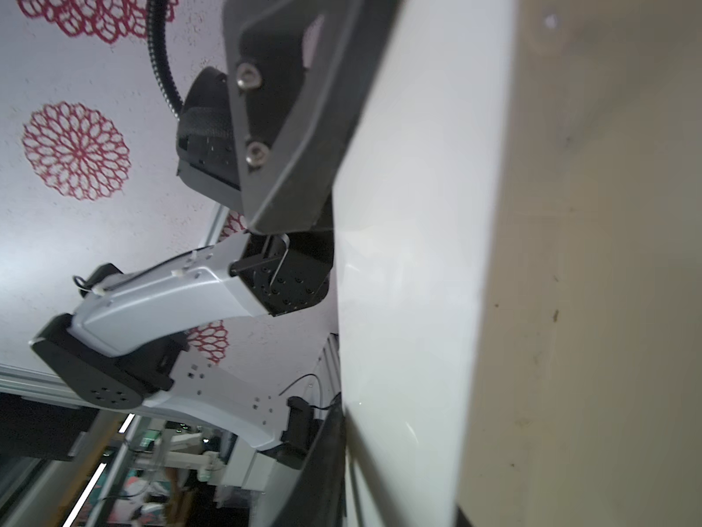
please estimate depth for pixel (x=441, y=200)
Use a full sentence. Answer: The image puts pixel (x=441, y=200) at a depth of 4.5 centimeters.
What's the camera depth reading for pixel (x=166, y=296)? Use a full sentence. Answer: Pixel (x=166, y=296) sits 29.2 centimeters from the camera.
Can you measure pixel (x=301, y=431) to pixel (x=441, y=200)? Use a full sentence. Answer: Measured in 3D, the distance from pixel (x=301, y=431) to pixel (x=441, y=200) is 53.7 centimeters.
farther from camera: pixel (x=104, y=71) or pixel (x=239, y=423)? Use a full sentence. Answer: Between pixel (x=239, y=423) and pixel (x=104, y=71), the one that lies farther from the camera is pixel (x=104, y=71).
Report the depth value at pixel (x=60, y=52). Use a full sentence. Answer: The camera is separated from pixel (x=60, y=52) by 57.7 centimeters.
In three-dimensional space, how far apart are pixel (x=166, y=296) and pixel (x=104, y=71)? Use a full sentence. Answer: Taking depth into account, pixel (x=166, y=296) and pixel (x=104, y=71) are 56.6 centimeters apart.
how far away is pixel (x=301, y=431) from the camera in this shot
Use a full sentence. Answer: The estimated depth of pixel (x=301, y=431) from the camera is 50.0 centimeters.
